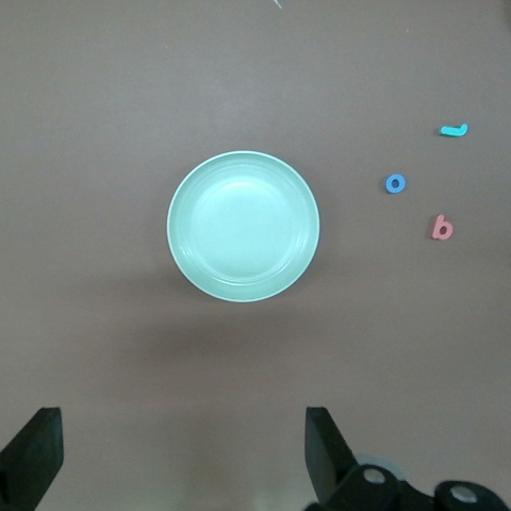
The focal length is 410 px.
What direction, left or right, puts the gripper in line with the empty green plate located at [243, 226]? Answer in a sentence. With respect to the fingers, the empty green plate is located on the right.
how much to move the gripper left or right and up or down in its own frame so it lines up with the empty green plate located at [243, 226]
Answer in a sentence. In the end effector's frame, pointing the fingers straight at the empty green plate located at [243, 226] calls for a shift of 2.1 in to the right and 2.9 in up.
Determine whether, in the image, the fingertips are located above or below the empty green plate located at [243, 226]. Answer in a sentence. The fingertips appear below the empty green plate located at [243, 226] in the image.
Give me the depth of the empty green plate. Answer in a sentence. The estimated depth of the empty green plate from the camera is 21.9 in.
